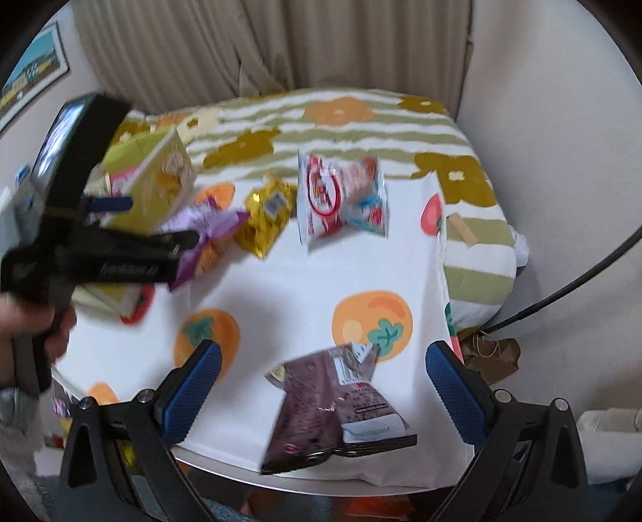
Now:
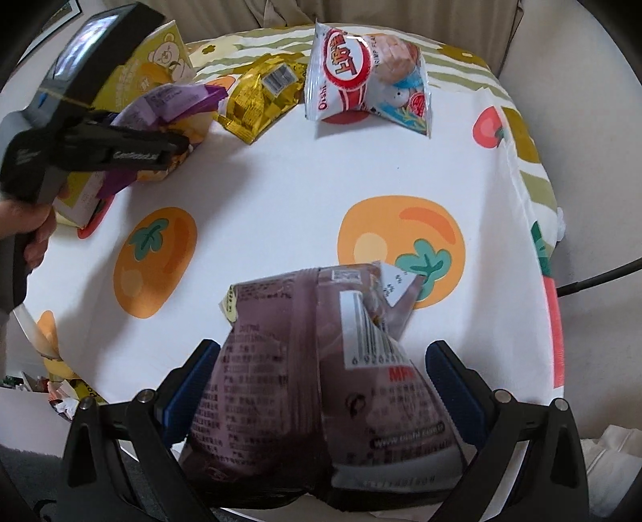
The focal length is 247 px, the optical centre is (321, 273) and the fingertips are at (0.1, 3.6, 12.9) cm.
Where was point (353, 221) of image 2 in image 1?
[340, 314]
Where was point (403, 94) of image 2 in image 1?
[366, 211]
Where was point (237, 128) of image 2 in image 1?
[251, 248]
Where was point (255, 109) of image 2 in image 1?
[261, 231]
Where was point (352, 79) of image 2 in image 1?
[329, 212]
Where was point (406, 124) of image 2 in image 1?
[370, 230]
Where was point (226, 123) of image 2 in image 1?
[242, 243]
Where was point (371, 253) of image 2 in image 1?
[352, 333]
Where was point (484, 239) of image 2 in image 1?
[424, 311]
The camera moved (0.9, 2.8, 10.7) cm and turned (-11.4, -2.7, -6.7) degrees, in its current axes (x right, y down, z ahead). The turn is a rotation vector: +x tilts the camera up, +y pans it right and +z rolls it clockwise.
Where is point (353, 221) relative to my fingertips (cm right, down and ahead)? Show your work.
In image 1: (340, 314)
Lens distortion: small
With the camera's turn undone = (340, 314) rotated by (11.4, 2.7, 6.7) degrees = (349, 267)
Disparity in y = 267 - 221 = 46 px
Pixels from centre = 267 - 273 = -6 px
Depth = (focal length · move down - pixels from centre · move ahead) / disparity = (247 · 2.8 - (-6) · 10.7) / 46 = (691.6 - (-64.2)) / 46 = 755.8 / 46 = 16.4 cm
Right of the camera = (x - centre x) · depth / focal length = (353 - 321) · 16.4 / 247 = 2.1 cm
Down from the camera = (y - centre y) · depth / focal length = (221 - 273) · 16.4 / 247 = -3.5 cm
From the fingertips = (right, down, depth) - fingertips = (2.1, -3.5, 16.4) - (0.1, 3.6, 12.9) = (2.0, -7.1, 3.5) cm
Between the fingers? no
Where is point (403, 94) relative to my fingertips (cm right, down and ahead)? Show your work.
In image 1: (366, 211)
Lens distortion: too large to triangulate
Estimated depth ≈ 16.2 cm
Right of the camera ≈ 7.0 cm
Down from the camera ≈ -15.3 cm
From the fingertips = (right, down, depth) - fingertips = (7.0, -15.3, 16.2) - (0.1, 3.6, 12.9) = (6.9, -18.9, 3.3) cm
Between the fingers? no
